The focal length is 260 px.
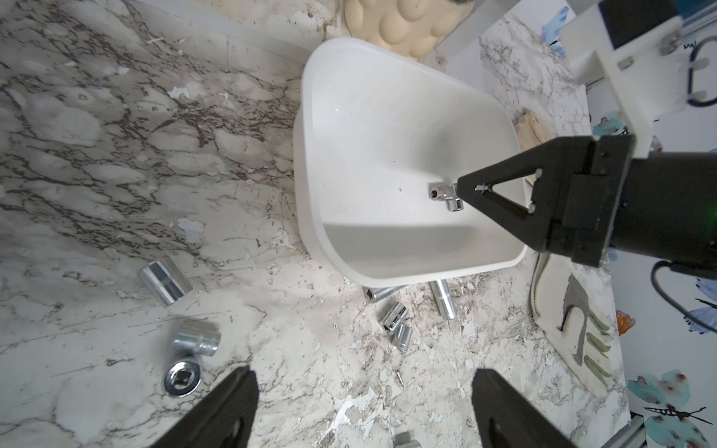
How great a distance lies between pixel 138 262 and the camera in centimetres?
16.3

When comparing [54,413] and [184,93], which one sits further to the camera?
[184,93]

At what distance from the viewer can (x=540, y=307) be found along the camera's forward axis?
375 millimetres

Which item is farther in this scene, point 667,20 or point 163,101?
point 163,101

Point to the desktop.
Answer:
(66, 155)

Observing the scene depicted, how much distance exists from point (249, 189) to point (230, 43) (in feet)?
0.358

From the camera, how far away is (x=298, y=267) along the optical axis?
0.212 m

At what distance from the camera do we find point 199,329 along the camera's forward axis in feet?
0.540

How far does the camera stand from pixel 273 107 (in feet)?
0.722

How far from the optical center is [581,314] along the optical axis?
0.433m

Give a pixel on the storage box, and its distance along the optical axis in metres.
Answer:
[305, 113], 0.160 metres

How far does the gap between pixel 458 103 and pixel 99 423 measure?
1.147 feet

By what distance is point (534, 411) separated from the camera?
0.071 meters

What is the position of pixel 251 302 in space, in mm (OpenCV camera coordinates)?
(-77, 54, 191)

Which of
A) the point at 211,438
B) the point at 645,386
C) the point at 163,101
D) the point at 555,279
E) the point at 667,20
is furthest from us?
the point at 645,386

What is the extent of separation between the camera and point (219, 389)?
8.0 cm

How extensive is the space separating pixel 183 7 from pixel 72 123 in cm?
10.2

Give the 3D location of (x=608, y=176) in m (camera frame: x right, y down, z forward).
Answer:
(0.126, -0.022, 0.131)

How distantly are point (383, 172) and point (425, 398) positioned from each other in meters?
0.217
